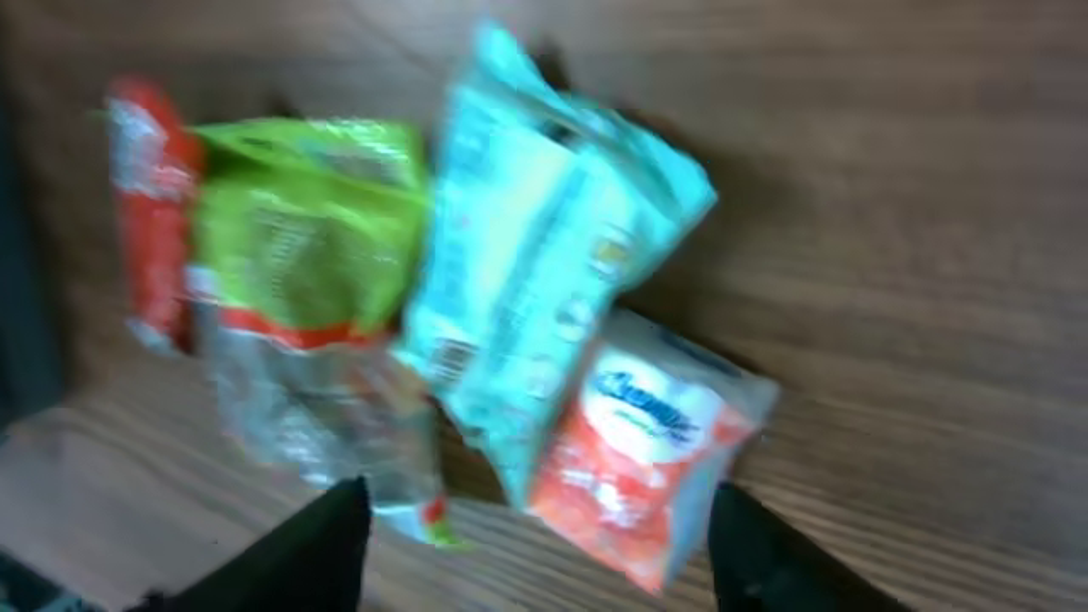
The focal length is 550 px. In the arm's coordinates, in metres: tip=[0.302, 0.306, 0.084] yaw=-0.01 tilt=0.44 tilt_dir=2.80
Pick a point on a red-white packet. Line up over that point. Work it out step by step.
Red-white packet: at (655, 444)
Where the gripper would land: (630, 379)
Offset right in the picture ≈ 0.008 m
Offset up in the picture ≈ -0.016 m
Picture right, in the arm's axes = (cos(yaw), sin(yaw)) = (cos(-0.01), sin(-0.01)) = (1.000, -0.010)
Picture up, in the arm's axes = (-sin(yaw), cos(yaw)) = (0.010, 1.000)
Move = offset right × picture right + offset up × picture up = 0.008 × (1.000, -0.010) + (-0.016) × (0.010, 1.000) = (0.008, -0.016) m
Goal = tip + move = (0.302, 0.306) + (0.008, -0.016) = (0.310, 0.290) m
Distance to move = √(0.008² + (-0.016)²) = 0.018 m
Lined up to begin with (within 0.02 m)? 0.018 < 0.02, so yes
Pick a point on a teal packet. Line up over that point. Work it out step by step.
Teal packet: at (544, 255)
Where the gripper would land: (630, 379)
Offset right in the picture ≈ -0.022 m
Offset up in the picture ≈ 0.033 m
Picture right, in the arm's axes = (cos(yaw), sin(yaw)) = (cos(-0.01), sin(-0.01)) = (1.000, -0.010)
Picture up, in the arm's axes = (-sin(yaw), cos(yaw)) = (0.010, 1.000)
Move = offset right × picture right + offset up × picture up = -0.022 × (1.000, -0.010) + 0.033 × (0.010, 1.000) = (-0.022, 0.033) m
Goal = tip + move = (0.302, 0.306) + (-0.022, 0.033) = (0.280, 0.339) m
Distance to move = √((-0.022)² + 0.033²) = 0.040 m
Lined up to begin with (within 0.02 m)? 0.040 ≥ 0.02, so no
